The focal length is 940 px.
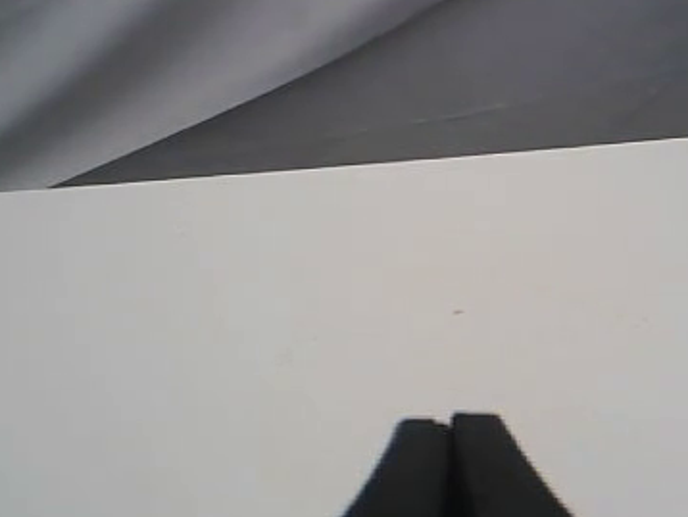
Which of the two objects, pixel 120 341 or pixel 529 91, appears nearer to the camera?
pixel 120 341

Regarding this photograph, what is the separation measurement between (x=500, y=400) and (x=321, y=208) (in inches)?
9.56

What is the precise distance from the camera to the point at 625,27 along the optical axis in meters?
1.24

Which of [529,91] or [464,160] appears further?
[529,91]

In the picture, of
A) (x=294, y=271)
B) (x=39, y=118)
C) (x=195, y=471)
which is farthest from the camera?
(x=39, y=118)

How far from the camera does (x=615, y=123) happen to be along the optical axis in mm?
1305

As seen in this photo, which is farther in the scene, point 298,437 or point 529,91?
point 529,91

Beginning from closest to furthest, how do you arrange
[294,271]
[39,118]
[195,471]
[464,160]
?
1. [195,471]
2. [294,271]
3. [464,160]
4. [39,118]

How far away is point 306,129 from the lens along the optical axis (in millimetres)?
1271

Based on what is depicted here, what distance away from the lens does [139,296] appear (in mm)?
555

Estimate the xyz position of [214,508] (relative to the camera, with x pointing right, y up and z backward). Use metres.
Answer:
(-0.053, -0.103, -0.398)

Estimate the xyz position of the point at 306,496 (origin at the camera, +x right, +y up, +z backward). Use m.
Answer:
(-0.015, -0.099, -0.397)

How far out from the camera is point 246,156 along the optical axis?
50.50 inches

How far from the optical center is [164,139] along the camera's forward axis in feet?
4.13

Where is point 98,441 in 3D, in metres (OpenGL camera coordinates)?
(-0.110, -0.083, -0.445)

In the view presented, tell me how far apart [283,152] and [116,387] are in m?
0.83

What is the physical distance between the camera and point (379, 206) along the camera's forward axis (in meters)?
0.64

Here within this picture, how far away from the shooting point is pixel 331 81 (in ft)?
4.07

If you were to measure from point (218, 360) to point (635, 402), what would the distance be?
209 millimetres

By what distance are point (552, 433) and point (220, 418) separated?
154 millimetres

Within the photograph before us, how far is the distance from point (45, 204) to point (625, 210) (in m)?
0.40

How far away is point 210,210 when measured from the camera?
0.65 meters

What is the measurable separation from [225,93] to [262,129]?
0.223 ft
